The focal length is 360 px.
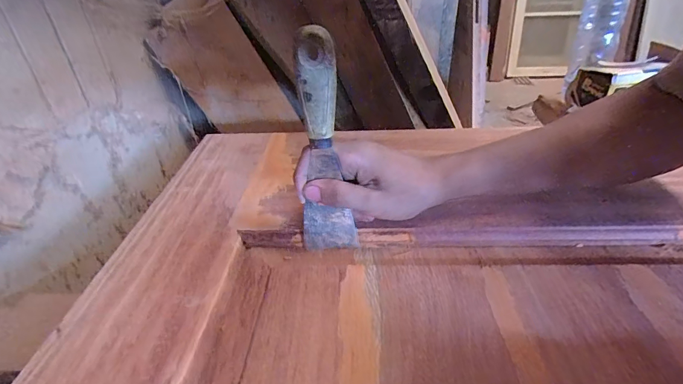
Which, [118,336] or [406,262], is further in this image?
[406,262]

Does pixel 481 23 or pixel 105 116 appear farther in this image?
pixel 481 23

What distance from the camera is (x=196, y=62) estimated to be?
718 mm

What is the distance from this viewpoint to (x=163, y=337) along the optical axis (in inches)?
9.69

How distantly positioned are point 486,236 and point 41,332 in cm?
44.5

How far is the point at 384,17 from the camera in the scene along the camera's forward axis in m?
0.628

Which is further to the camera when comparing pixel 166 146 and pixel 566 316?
pixel 166 146

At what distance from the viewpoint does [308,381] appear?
0.224m

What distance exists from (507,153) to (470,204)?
0.060m

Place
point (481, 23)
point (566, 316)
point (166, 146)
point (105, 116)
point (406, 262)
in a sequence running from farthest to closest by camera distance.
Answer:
point (481, 23) → point (166, 146) → point (105, 116) → point (406, 262) → point (566, 316)

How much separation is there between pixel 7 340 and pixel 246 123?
561mm

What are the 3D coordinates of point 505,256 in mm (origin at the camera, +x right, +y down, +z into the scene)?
(140, 55, 309)

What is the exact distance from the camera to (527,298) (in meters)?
0.269

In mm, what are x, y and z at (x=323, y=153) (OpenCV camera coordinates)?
(-15, -31, 296)

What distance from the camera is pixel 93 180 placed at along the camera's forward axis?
0.540 meters

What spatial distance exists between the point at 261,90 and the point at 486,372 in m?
0.702

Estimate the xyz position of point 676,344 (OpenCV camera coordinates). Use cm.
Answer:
(21.5, 9.8, 23.4)

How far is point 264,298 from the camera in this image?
28.0cm

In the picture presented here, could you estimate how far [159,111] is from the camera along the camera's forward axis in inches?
27.89

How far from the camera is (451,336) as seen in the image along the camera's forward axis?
0.805 ft

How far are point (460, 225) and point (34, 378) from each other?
1.079 ft

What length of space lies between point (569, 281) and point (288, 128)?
26.55 inches

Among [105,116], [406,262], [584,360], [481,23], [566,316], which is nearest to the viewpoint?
[584,360]
